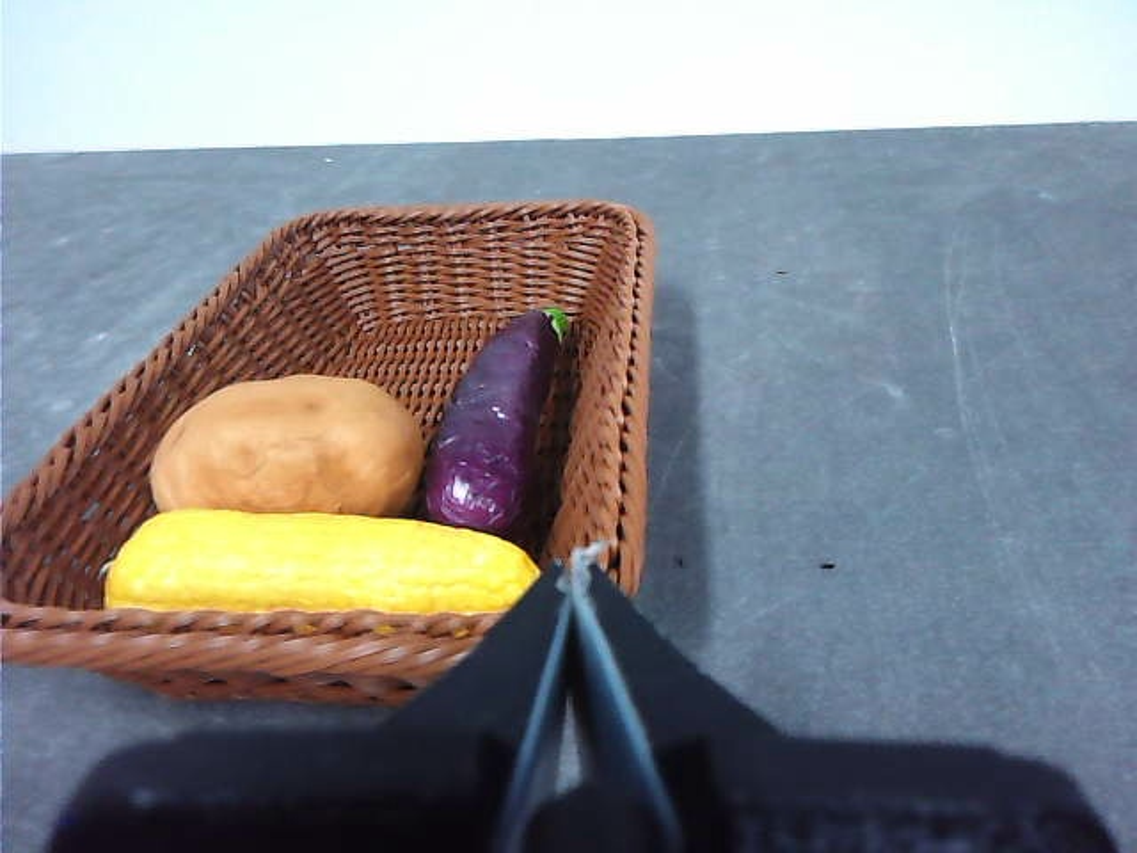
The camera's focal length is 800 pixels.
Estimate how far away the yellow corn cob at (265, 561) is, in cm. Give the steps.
Physical size ≈ 12.2 cm
Endpoints: (116, 558), (536, 567)
Size in the image = √((536 - 116)² + (567 - 558)²) = 420 px
Distance from the camera = focal length · physical size / size in the image = 800 · 12.2 / 420 = 23.2 cm
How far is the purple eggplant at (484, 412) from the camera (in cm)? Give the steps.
Physical size ≈ 3.2 cm
Endpoints: (449, 404), (538, 425)
Size in the image = √((538 - 449)² + (425 - 404)²) = 91 px
Distance from the camera = focal length · physical size / size in the image = 800 · 3.2 / 91 = 28.1 cm
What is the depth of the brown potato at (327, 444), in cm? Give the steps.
Physical size ≈ 8.5 cm
Endpoints: (162, 441), (424, 446)
Size in the image = √((424 - 162)² + (446 - 441)²) = 262 px
Distance from the camera = focal length · physical size / size in the image = 800 · 8.5 / 262 = 26.0 cm
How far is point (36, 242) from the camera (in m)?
0.581
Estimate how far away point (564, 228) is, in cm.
40.7
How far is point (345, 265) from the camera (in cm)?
41.7
